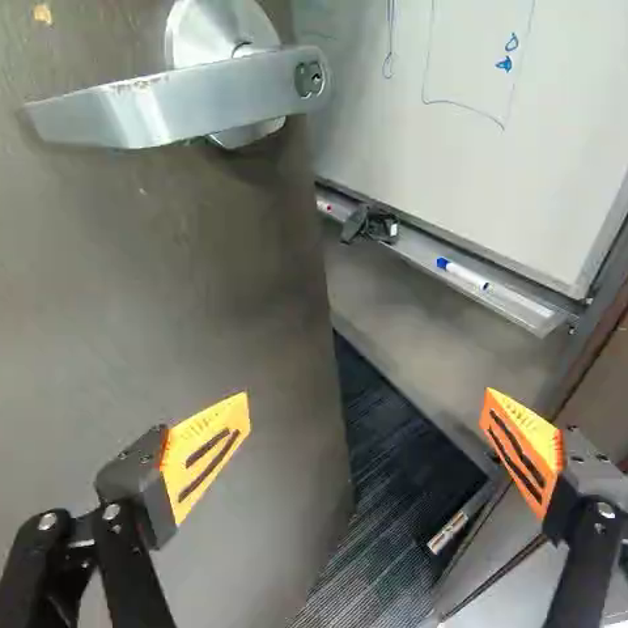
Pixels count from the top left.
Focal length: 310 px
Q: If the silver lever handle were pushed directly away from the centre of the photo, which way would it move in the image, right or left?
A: Left
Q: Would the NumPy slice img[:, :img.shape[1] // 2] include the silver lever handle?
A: Yes
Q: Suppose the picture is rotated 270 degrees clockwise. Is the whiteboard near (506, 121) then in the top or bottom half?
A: Top
